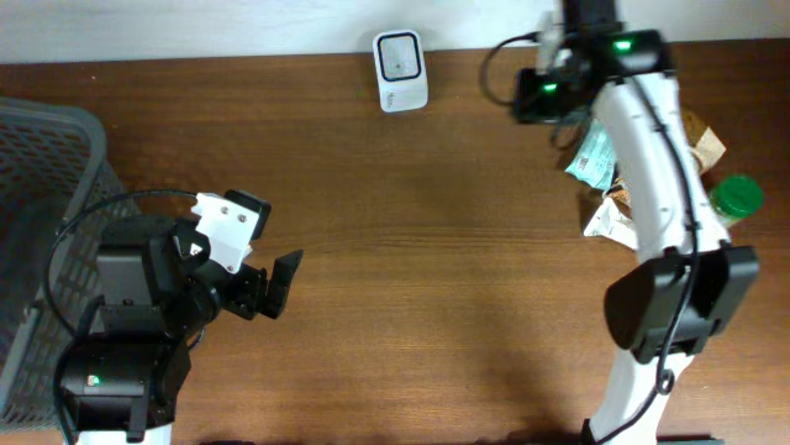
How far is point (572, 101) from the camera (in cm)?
65.6
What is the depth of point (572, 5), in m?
0.622
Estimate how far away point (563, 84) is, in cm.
65.1
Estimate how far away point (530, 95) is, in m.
0.718
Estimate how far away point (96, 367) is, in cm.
42.3
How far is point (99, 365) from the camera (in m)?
0.424
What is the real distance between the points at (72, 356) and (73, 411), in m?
0.040
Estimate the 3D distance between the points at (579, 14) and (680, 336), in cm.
34.8
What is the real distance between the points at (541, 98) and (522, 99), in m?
0.023
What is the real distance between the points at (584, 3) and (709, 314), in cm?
34.0
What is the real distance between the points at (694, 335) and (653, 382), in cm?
7.6
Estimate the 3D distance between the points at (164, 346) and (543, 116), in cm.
51.8
